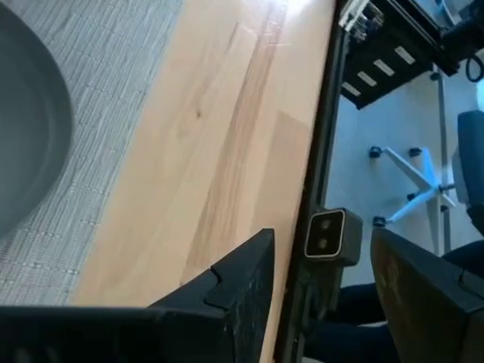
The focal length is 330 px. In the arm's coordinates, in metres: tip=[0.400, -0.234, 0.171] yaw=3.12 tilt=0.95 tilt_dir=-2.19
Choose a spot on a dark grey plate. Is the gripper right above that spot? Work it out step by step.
Dark grey plate: at (14, 109)
Going straight down, the gripper lands at: (146, 281)
Offset right in the picture: about -0.103 m
Offset up in the picture: about 0.103 m
Picture right, in the arm's axes = (cos(yaw), sin(yaw)) = (cos(3.12), sin(3.12)) = (-1.000, 0.022)
Picture up, in the arm's axes = (-sin(yaw), cos(yaw)) = (-0.022, -1.000)
Move = offset right * picture right + offset up * picture up = -0.103 * (-1.000, 0.022) + 0.103 * (-0.022, -1.000) = (0.101, -0.105) m
New position = tip + move = (0.400, -0.234) + (0.101, -0.105) = (0.501, -0.339) m
Distance to move = sqrt(0.101^2 + (-0.105)^2) = 0.146 m
Lined up (within 0.02 m)? 0.146 >= 0.02, so no
